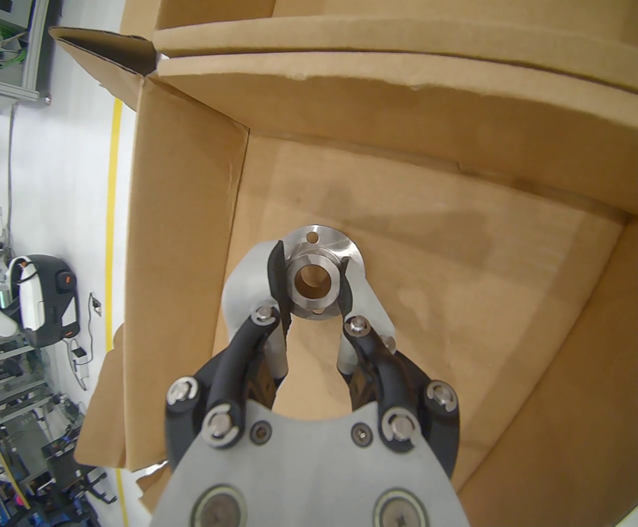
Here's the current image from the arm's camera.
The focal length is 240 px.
1. Is the gap between the camera and pixel column 135, row 512 smaller than 5.2 m? Yes or no?
Yes.
2. Could you work out the distance between the round metal flange at column 325, row 244 and pixel column 135, row 512?
3.685 m.
3. How far is pixel column 491, row 166 from me, looking through this camera?
0.096 m.
